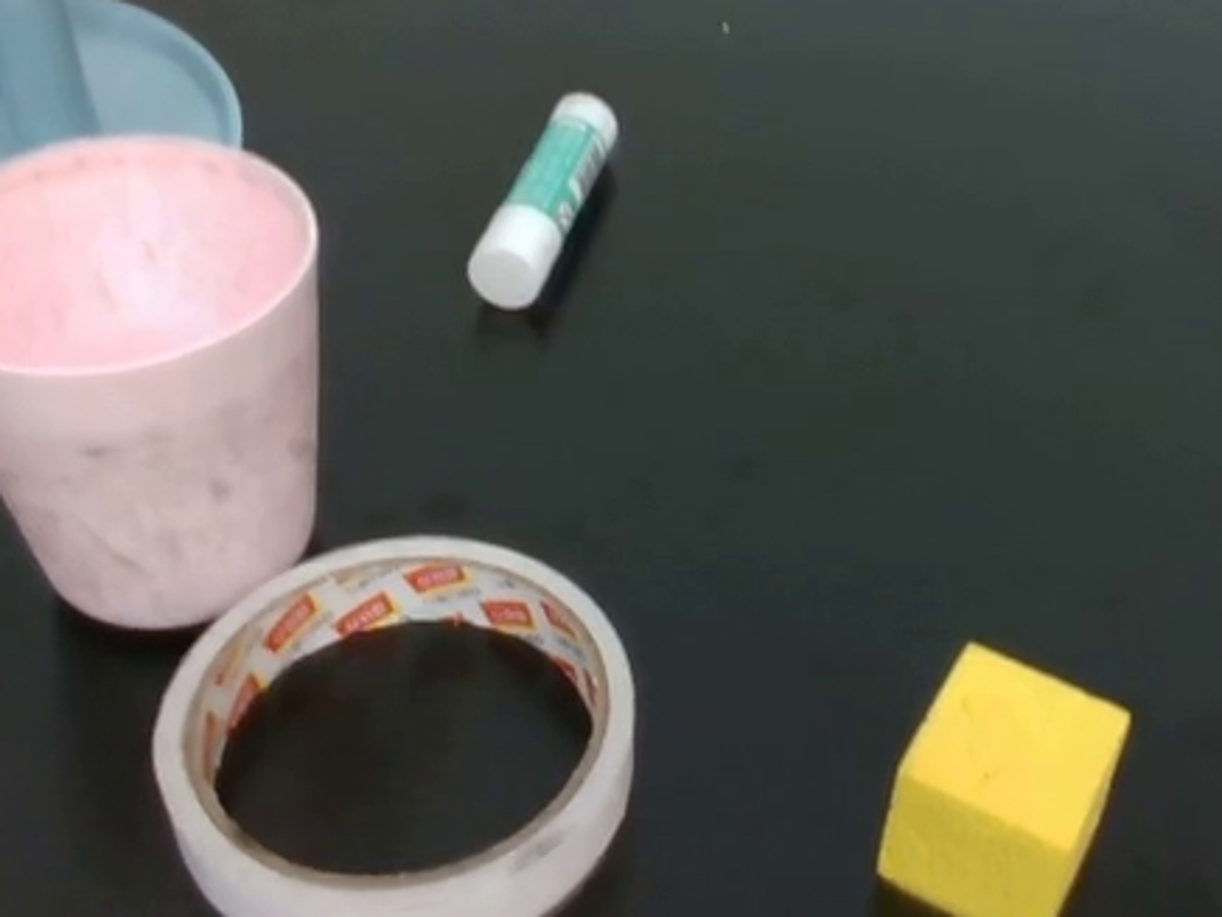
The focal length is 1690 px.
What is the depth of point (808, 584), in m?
0.385
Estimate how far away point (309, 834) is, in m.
0.331
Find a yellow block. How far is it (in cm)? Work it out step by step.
Position in the image: (1004, 780)
Opposite edges: (948, 912), (1051, 676)
Apparent size = √((1051 − 948)² + (912 − 676)²) = 257 px
Actual size ≈ 4.9 cm
Distance = focal length × actual size ÷ apparent size = 1690 × 4.9 ÷ 257 = 32.2 cm
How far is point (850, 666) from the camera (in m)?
0.368
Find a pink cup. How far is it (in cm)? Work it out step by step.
Position in the image: (113, 290)
Opposite edges: (114, 138), (114, 621)
Apparent size = 621 − 138 = 483 px
Actual size ≈ 10.2 cm
Distance = focal length × actual size ÷ apparent size = 1690 × 10.2 ÷ 483 = 35.7 cm
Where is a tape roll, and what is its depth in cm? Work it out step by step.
Position in the image: (435, 915)
Opposite edges: (175, 835), (629, 672)
Apparent size = √((629 − 175)² + (835 − 672)²) = 482 px
Actual size ≈ 8.8 cm
Distance = focal length × actual size ÷ apparent size = 1690 × 8.8 ÷ 482 = 30.9 cm
